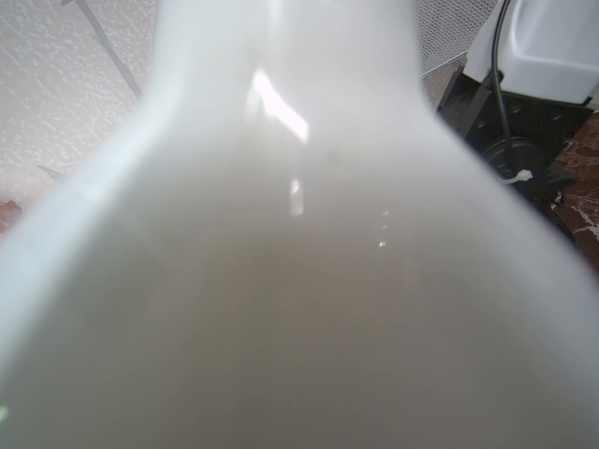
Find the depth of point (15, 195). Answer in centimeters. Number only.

42

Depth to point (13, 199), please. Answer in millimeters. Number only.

414

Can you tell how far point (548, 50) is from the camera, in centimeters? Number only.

14

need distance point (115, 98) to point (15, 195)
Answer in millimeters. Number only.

258

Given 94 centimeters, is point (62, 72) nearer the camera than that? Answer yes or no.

Yes.

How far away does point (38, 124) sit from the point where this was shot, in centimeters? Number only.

44

